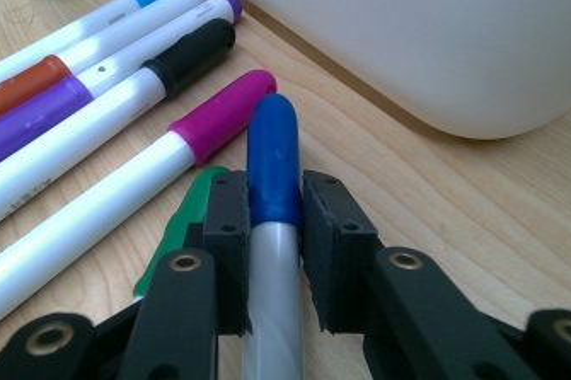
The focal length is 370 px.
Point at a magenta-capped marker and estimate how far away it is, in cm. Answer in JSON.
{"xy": [96, 201], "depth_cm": 11.7}
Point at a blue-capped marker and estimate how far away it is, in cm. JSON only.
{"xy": [273, 193], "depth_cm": 9.2}
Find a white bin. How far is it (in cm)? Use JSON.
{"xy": [437, 48], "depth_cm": 11.6}
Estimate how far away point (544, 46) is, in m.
0.099
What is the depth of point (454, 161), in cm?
13.7
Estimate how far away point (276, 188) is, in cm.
9.3
